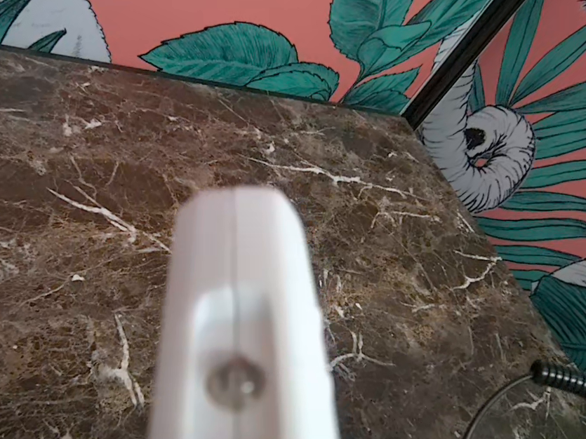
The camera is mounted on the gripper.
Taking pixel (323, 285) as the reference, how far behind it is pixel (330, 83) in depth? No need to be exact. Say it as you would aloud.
Thirty centimetres.
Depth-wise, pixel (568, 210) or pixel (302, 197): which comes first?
Pixel (302, 197).
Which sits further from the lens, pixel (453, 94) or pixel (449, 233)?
Pixel (453, 94).
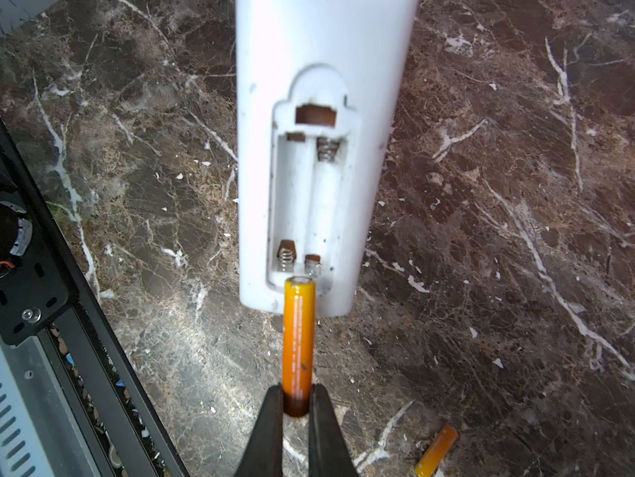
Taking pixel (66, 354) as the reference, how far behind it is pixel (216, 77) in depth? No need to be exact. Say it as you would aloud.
Eight centimetres.
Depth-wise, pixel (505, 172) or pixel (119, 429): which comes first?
Pixel (119, 429).
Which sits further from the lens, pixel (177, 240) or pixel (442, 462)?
Pixel (177, 240).
